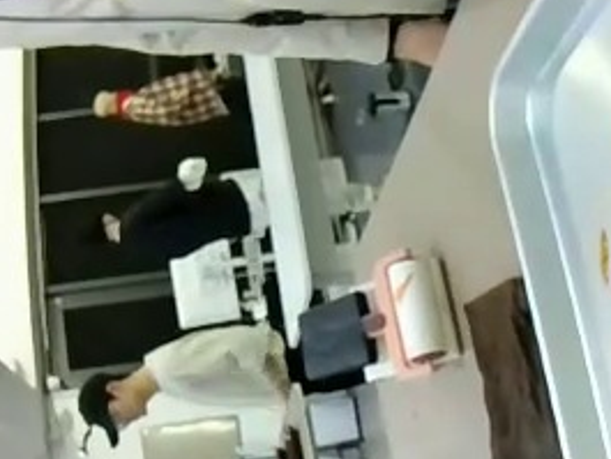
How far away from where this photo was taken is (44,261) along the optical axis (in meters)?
6.068

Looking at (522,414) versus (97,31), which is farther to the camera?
(97,31)

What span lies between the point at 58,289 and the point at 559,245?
19.403 ft

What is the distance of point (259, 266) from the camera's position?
197.53 inches

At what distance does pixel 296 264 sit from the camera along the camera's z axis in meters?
2.131

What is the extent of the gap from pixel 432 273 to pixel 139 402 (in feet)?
6.267

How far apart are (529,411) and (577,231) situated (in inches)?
7.27

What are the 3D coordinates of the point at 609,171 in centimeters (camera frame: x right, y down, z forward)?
(18.8, -3.6, 49.5)

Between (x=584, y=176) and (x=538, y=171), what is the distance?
6.6cm

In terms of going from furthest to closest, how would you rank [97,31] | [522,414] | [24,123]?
[24,123], [97,31], [522,414]

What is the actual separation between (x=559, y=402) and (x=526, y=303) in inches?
4.08

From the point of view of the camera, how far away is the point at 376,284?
3.010 feet

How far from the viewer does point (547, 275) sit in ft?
1.894

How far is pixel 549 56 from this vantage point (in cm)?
55.0

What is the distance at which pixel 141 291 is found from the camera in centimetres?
616.1

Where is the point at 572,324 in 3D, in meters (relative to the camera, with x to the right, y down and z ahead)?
(0.186, 0.066, 0.563)

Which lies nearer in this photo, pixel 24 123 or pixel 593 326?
pixel 593 326

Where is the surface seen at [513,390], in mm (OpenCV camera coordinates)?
(174, 136, 683)

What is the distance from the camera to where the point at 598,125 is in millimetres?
500

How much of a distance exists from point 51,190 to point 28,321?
1012 mm

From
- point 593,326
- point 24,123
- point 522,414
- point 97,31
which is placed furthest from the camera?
point 24,123

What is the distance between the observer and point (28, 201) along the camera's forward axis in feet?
18.927
